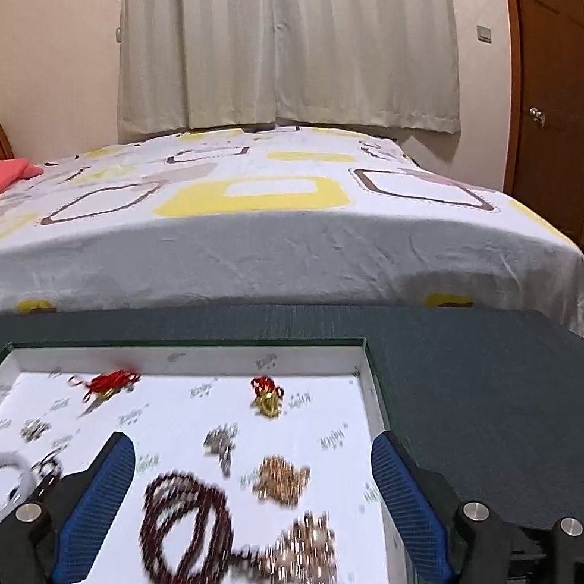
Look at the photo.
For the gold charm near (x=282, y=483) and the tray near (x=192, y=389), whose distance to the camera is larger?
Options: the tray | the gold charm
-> the tray
